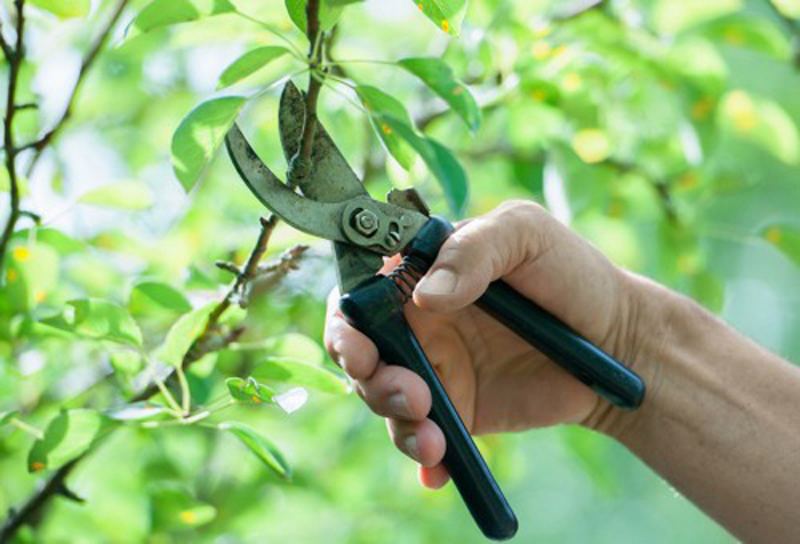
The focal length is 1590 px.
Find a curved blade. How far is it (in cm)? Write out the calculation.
Position in the image: (303, 212)
Opposite edges: (226, 140), (371, 276)
Size in the image = sqrt((371 - 226)^2 + (276 - 140)^2) = 199 px
Real size: about 8.1 cm
Distance from the camera = focal length * real size / size in the image = 1590 * 8.1 / 199 = 64.7 cm
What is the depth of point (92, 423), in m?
0.643
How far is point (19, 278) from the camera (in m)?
0.708
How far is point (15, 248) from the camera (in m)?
0.710
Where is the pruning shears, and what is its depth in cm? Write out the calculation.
Position in the image: (394, 290)
Opposite edges: (234, 126), (514, 534)
Size in the image = sqrt((514 - 234)^2 + (534 - 126)^2) = 495 px
Real size: about 20.7 cm
Distance from the camera = focal length * real size / size in the image = 1590 * 20.7 / 495 = 66.5 cm
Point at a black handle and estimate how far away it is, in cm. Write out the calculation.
Position in the image: (410, 354)
Opposite edges: (364, 282), (508, 538)
Size in the image = sqrt((508 - 364)^2 + (538 - 282)^2) = 294 px
Real size: about 12.0 cm
Distance from the camera = focal length * real size / size in the image = 1590 * 12.0 / 294 = 64.9 cm
